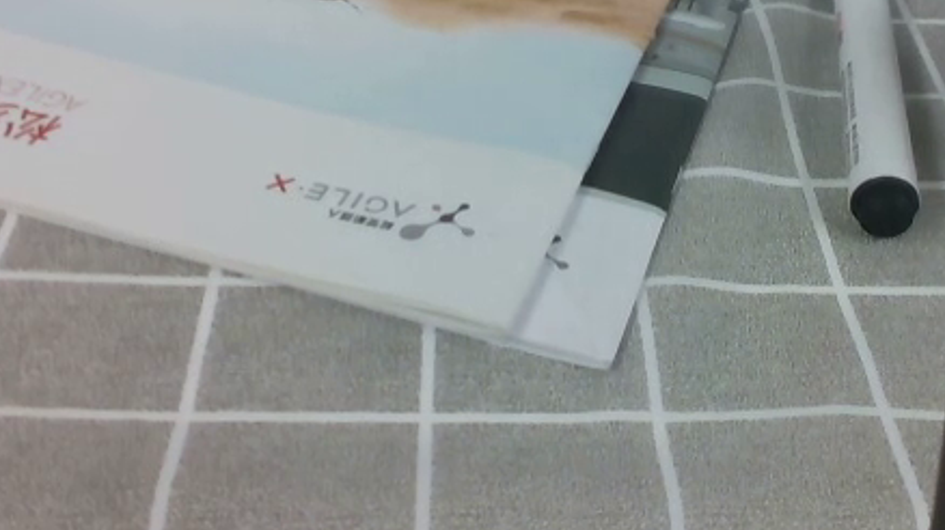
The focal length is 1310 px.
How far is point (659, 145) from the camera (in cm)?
33.0
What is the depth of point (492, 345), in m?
0.279
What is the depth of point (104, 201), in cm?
31.2
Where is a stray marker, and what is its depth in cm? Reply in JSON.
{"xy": [868, 82], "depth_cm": 33.3}
